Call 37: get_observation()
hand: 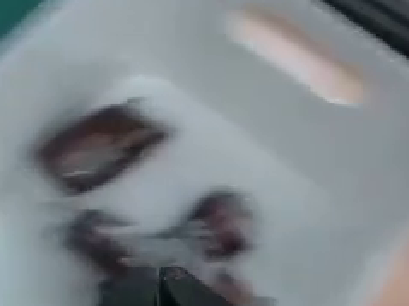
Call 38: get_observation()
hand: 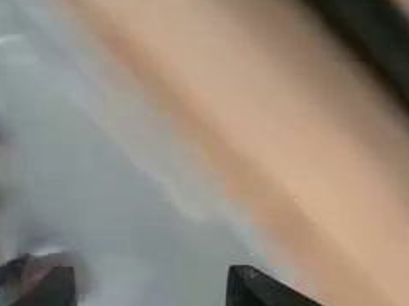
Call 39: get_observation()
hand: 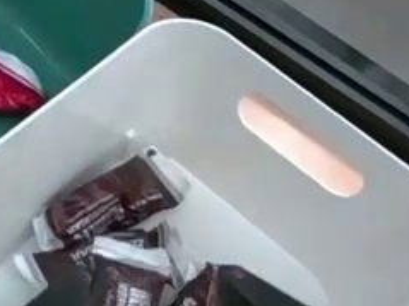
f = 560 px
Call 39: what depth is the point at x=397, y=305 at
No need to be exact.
206 mm.
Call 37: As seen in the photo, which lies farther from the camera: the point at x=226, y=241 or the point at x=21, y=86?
The point at x=226, y=241.
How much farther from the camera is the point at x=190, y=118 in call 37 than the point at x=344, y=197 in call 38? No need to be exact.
41 mm.
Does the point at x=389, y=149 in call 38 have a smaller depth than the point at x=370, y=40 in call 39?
Yep.
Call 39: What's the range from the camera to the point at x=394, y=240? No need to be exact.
213 mm.
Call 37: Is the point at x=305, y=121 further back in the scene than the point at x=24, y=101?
Yep.
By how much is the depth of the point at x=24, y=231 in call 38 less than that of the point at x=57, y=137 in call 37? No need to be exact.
38 mm.
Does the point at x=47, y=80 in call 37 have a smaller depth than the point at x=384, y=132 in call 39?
Yep.
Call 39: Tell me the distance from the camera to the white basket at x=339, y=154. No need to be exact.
222 mm.
